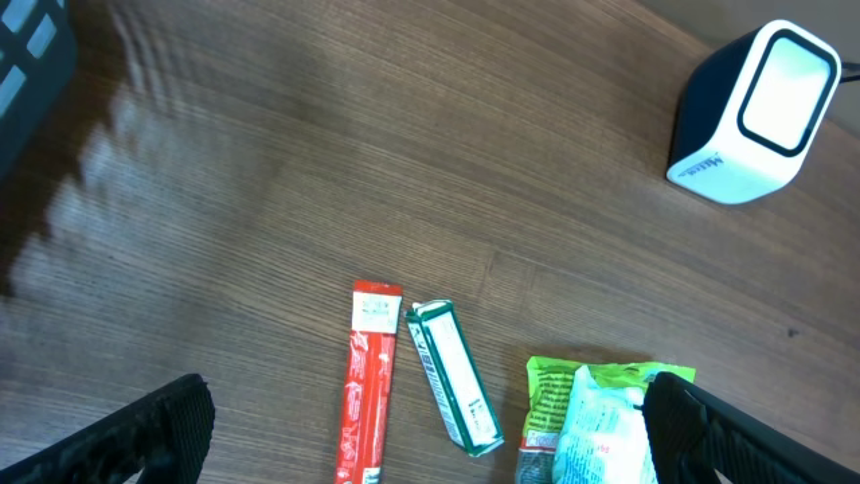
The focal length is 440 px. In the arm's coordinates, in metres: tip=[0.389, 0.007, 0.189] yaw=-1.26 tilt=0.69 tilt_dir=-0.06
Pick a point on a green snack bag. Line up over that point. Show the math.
Green snack bag: pixel (551, 371)
Going straight down, the gripper lands at: (340, 347)
Gap right in the image ≈ 0.146 m
Gap up in the image ≈ -0.017 m
Image right, in the arm's axes = (cos(yaw), sin(yaw)) = (cos(-1.26), sin(-1.26)) = (0.306, -0.952)
Image up, in the arm's axes = (-sin(yaw), cos(yaw)) = (0.952, 0.306)
Move = gap right × image right + gap up × image up = 0.146 × (0.306, -0.952) + (-0.017) × (0.952, 0.306) = (0.028, -0.144) m
New position = tip + move = (0.389, 0.007) + (0.028, -0.144) = (0.417, -0.137) m
Distance to move = √(0.028² + (-0.144)²) = 0.147 m
Lined up before moving (within 0.02 m)? 0.147 ≥ 0.02, so no
